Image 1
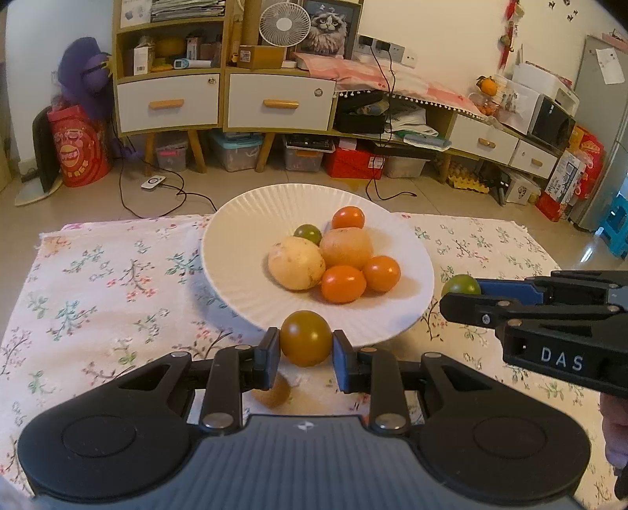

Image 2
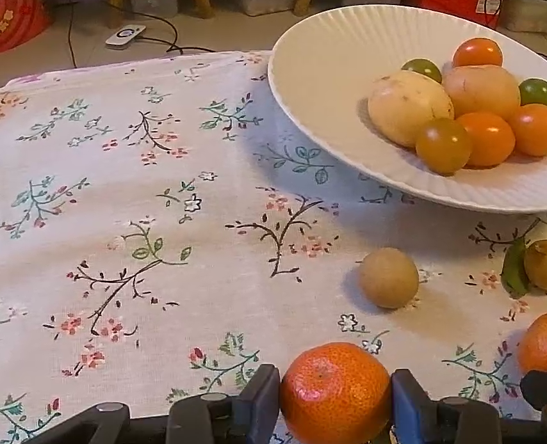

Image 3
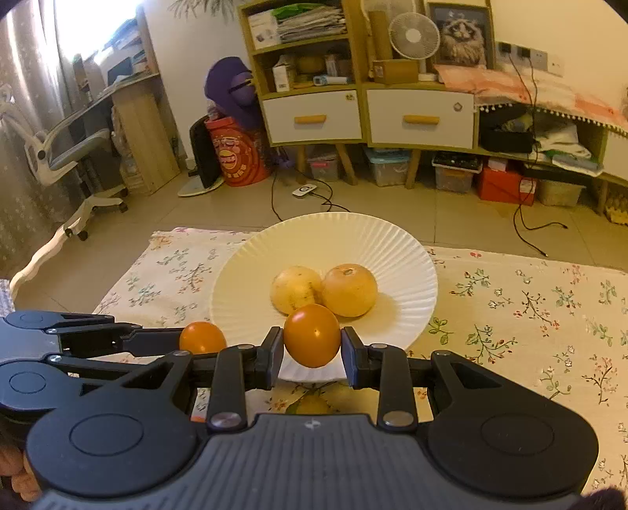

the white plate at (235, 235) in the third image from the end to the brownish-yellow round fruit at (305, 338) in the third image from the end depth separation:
13 centimeters.
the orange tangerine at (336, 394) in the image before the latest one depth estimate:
13 centimeters.
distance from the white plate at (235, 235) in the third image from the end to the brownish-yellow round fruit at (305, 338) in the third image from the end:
16 centimeters.
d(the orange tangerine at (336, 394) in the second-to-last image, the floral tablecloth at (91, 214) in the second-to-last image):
16 centimeters.
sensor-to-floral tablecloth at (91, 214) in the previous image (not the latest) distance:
24 centimeters.
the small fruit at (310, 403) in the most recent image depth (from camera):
20 centimeters.
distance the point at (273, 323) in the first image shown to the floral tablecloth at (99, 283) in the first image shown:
18 centimeters.
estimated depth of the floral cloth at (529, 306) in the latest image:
24 centimeters.
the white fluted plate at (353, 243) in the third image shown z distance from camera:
32 centimeters.
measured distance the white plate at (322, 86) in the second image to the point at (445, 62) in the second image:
11 centimeters.
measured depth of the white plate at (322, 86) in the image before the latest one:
28 centimeters.
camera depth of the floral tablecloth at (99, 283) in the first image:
23 centimeters.
